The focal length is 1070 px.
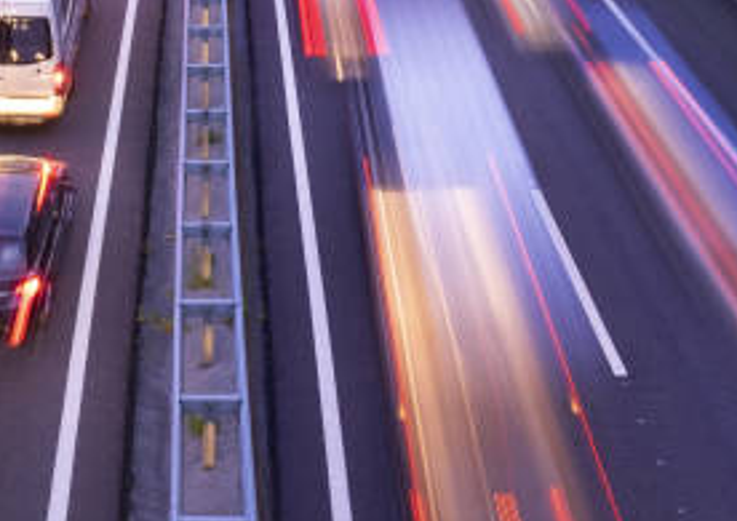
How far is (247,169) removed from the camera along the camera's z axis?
1478cm

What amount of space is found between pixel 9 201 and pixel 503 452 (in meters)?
5.93

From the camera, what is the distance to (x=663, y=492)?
1035 centimetres

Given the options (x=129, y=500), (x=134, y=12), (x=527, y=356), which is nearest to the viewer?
(x=129, y=500)

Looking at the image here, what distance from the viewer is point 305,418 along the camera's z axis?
1077 cm

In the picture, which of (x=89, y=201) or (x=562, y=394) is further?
(x=89, y=201)

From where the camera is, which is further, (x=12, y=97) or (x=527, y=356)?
(x=12, y=97)

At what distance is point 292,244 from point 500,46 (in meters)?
7.44

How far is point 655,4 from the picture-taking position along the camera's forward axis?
21198 millimetres

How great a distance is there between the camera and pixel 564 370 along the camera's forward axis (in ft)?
38.4

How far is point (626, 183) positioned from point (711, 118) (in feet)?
9.05

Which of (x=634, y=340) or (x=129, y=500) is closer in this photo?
(x=129, y=500)

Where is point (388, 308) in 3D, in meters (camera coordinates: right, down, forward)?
(0.20, 0.55, 12.39)

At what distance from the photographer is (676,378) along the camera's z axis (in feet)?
38.5

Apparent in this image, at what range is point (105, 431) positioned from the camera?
34.1 ft

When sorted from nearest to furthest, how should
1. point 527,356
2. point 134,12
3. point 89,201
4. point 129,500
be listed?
point 129,500 < point 527,356 < point 89,201 < point 134,12

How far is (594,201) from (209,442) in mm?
7014

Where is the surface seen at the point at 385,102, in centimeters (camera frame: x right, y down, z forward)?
(24, -247, 1696)

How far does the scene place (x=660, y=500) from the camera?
10.3 metres

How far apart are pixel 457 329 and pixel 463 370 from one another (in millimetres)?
697

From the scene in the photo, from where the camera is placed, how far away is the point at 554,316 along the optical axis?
41.0 feet

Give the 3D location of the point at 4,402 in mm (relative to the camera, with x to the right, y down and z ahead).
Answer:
(-3739, 1461, 10604)

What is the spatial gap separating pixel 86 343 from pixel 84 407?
1085 millimetres
